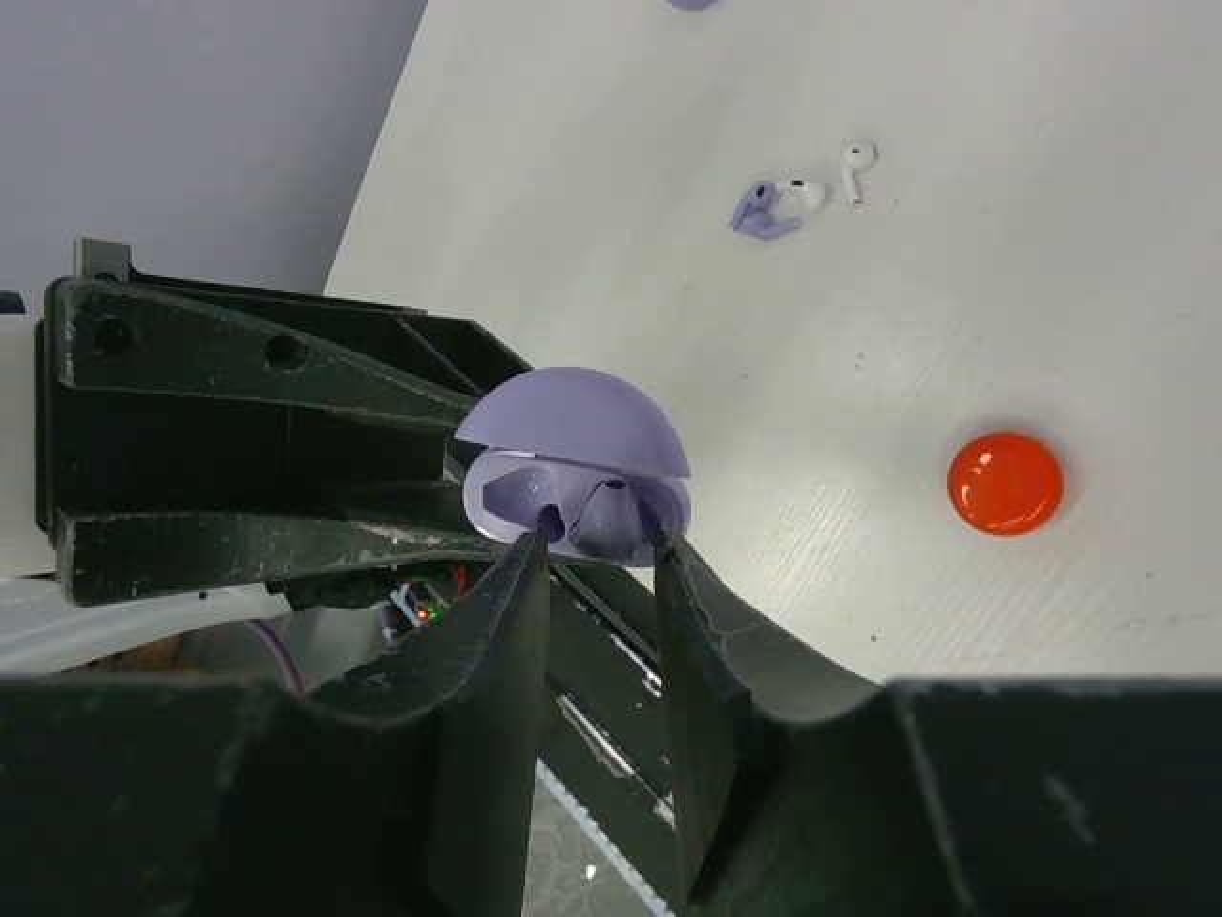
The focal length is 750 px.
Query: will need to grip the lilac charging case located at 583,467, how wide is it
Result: About 41 mm across.
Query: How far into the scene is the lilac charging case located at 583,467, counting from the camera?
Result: 148 mm or so.
